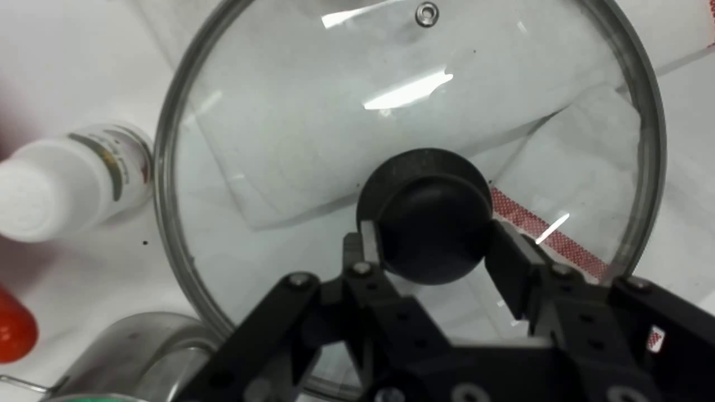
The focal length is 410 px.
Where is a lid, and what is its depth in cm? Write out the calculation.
Location: (324, 85)
Edges: (157, 178), (660, 106)
Size in pixels = sqrt((660 - 157)^2 + (178 - 106)^2) = 508 px
Actual size ≈ 24.9 cm
Depth = focal length * actual size / size in pixels = 410 * 24.9 / 508 = 20.1 cm
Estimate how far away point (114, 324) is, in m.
0.22
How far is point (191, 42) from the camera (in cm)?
19.0
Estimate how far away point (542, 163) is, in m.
0.21
